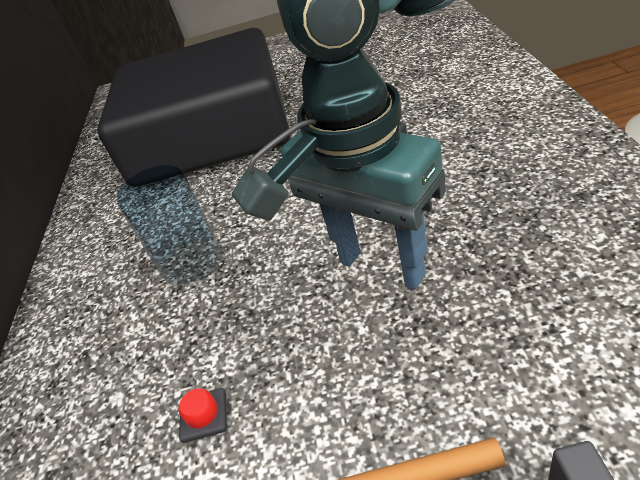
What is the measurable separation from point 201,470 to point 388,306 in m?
0.263

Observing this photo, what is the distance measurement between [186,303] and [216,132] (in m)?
0.313

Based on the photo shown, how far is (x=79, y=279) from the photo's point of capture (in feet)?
2.510

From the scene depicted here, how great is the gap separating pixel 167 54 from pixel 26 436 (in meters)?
0.700

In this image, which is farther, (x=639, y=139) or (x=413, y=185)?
(x=639, y=139)

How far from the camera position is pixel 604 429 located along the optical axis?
1.493ft

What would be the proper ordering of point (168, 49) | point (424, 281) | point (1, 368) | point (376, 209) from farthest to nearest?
point (168, 49) > point (1, 368) > point (424, 281) > point (376, 209)

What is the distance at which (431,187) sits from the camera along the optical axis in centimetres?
35.9

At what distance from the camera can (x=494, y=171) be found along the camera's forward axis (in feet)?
2.415

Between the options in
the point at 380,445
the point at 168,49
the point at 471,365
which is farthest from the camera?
the point at 168,49

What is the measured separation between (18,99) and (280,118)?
463 mm

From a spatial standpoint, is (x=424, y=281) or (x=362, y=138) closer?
(x=362, y=138)

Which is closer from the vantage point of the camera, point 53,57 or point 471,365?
point 471,365

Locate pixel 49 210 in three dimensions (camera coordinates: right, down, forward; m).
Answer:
(-0.470, -0.051, 0.907)

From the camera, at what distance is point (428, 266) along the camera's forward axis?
635mm

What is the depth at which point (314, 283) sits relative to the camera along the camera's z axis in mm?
656

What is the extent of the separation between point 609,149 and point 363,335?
0.440 metres

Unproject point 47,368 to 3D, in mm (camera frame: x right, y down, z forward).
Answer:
(-340, 160, 651)

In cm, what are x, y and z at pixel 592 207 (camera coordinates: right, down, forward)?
(33.8, -4.0, 64.6)

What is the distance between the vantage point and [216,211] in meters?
0.812

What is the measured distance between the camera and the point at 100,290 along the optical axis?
29.01 inches

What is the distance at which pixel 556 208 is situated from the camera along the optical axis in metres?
0.658

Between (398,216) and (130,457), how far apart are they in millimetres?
389
